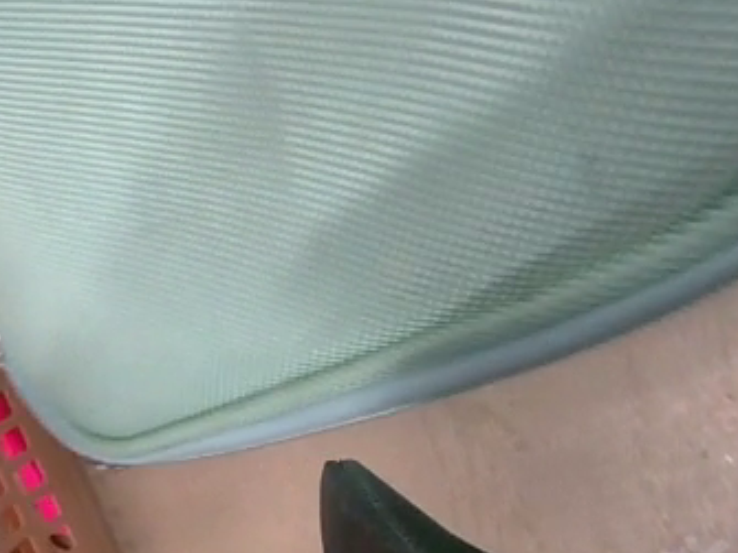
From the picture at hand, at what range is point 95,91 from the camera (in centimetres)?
17.0

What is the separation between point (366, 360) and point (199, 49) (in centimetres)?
5.5

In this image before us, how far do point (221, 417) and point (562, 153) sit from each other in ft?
0.327

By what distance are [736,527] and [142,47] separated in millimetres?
178

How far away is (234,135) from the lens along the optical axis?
153 millimetres

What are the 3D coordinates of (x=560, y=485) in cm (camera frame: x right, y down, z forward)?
(5.0, 5.7, 27.0)

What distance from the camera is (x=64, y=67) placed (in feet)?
0.565

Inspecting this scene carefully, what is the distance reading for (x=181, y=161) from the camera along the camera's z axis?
164 mm

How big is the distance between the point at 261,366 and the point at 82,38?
0.067 metres

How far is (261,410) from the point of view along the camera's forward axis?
0.181 meters

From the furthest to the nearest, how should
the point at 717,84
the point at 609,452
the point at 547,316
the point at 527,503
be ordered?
the point at 527,503
the point at 609,452
the point at 547,316
the point at 717,84

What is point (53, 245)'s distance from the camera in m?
0.200

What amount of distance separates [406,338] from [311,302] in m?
0.019

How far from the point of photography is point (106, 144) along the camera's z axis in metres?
0.175

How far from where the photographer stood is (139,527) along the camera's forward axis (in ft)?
1.496

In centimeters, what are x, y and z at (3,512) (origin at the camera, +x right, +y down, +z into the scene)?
(-17.9, 11.5, 44.0)

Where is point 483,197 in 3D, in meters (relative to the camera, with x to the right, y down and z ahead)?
(0.013, -0.010, 0.127)

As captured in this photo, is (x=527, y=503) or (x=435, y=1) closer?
(x=435, y=1)

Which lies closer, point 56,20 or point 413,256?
point 413,256

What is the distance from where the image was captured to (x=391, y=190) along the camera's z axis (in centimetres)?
13.7

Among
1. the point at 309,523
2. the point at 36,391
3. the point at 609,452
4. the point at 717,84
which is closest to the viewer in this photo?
the point at 717,84

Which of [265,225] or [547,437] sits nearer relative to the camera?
[265,225]

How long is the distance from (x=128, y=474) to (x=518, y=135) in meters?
0.361
